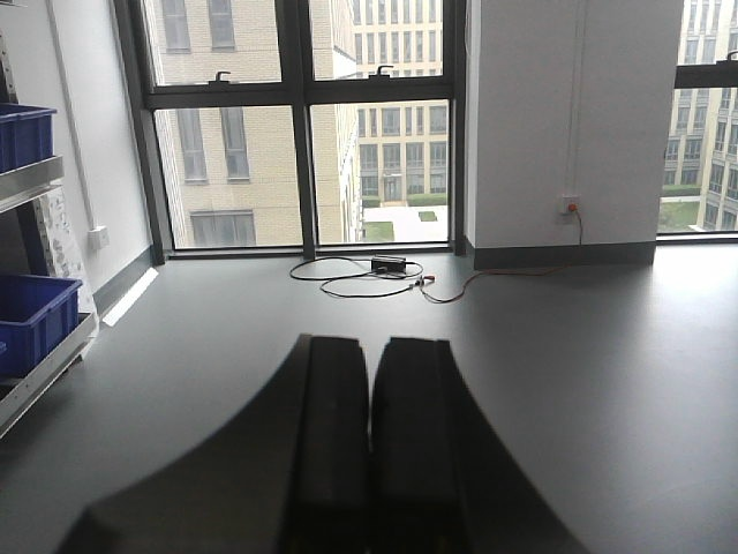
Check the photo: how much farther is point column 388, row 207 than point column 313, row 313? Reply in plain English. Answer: Compared with point column 313, row 313, point column 388, row 207 is farther from the lens by 2.1 ft.
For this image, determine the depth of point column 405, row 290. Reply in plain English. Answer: The camera sees point column 405, row 290 at a depth of 8.1 ft.
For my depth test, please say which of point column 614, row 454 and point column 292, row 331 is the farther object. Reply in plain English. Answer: Of the pair point column 614, row 454 and point column 292, row 331, the one farther out is point column 292, row 331.
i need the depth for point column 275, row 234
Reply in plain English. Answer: The z-distance from the camera to point column 275, row 234 is 9.8 ft.
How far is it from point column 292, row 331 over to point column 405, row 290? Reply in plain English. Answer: The distance from point column 292, row 331 to point column 405, row 290 is 1.9 ft.
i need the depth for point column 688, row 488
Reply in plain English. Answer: The distance between the lens and point column 688, row 488 is 4.3 ft.
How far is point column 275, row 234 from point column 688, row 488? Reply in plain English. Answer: As the crow flies, point column 275, row 234 to point column 688, row 488 is 7.0 ft.
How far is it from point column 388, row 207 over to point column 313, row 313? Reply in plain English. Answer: Point column 313, row 313 lies at a distance from point column 388, row 207 of about 2.8 ft.
